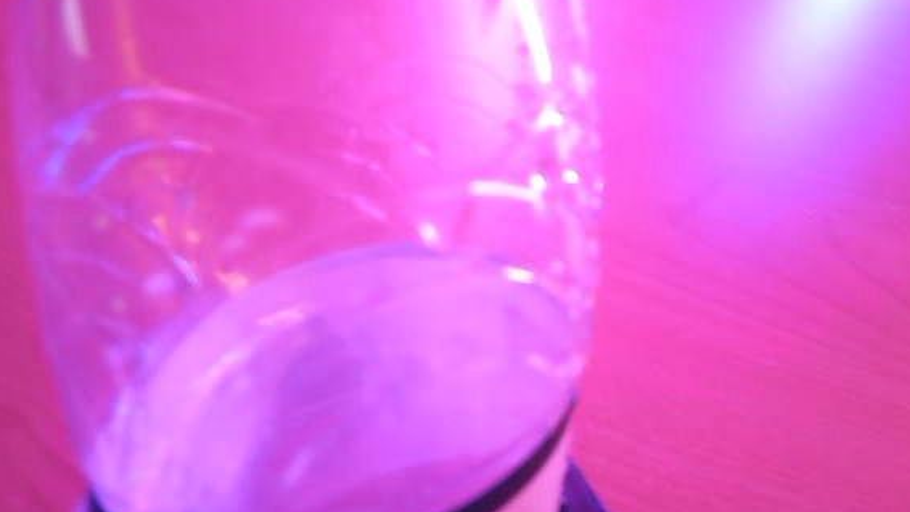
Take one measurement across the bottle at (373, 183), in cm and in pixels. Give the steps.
Real size ≈ 20.3 cm
Endpoints: (23, 183), (598, 183)
Apparent size = 598 - 23 = 575 px
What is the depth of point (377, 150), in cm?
27.4
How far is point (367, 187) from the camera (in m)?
0.264
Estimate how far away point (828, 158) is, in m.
0.277
